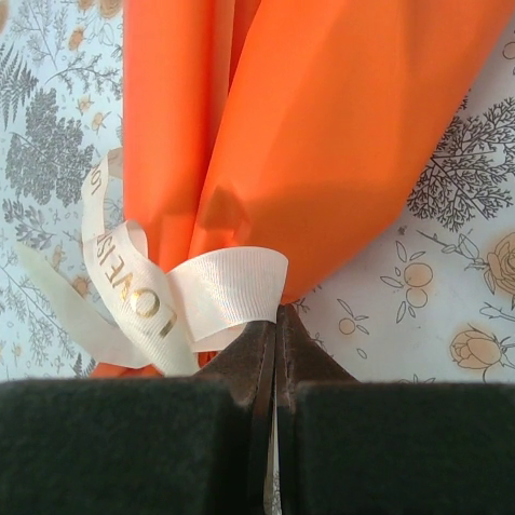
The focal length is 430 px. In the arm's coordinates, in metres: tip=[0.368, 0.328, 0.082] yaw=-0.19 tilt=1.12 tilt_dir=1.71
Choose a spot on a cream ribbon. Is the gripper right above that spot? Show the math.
Cream ribbon: pixel (188, 310)
Where the gripper would land: (277, 311)
Offset right in the picture ≈ -0.014 m
Offset up in the picture ≈ 0.000 m
Picture right, in the arm's axes = (cos(yaw), sin(yaw)) = (cos(-0.19), sin(-0.19)) = (0.982, -0.189)
Picture up, in the arm's axes = (-sin(yaw), cos(yaw)) = (0.189, 0.982)
Move = offset right × picture right + offset up × picture up = -0.014 × (0.982, -0.189) + 0.000 × (0.189, 0.982) = (-0.014, 0.003) m
New position = tip + move = (0.368, 0.328) + (-0.014, 0.003) = (0.354, 0.331) m
Distance to move = √((-0.014)² + 0.003²) = 0.014 m
Lined up (within 0.02 m)? 0.014 < 0.02, so yes
